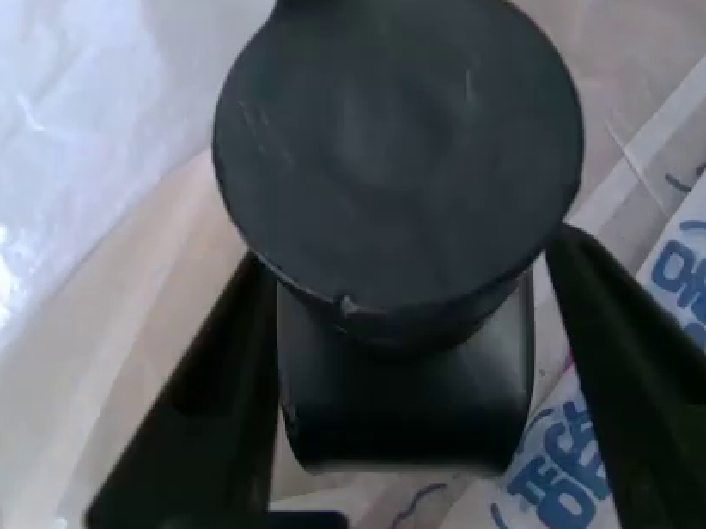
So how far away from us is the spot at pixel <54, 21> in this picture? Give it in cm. about 21.0 cm
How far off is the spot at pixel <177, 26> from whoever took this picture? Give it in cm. about 20.9 cm
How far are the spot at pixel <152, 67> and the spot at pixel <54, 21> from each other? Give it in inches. about 1.6 in
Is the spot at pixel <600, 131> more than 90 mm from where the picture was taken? yes
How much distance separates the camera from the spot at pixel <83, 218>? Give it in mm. about 195 mm
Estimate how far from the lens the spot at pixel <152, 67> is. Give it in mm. about 206 mm
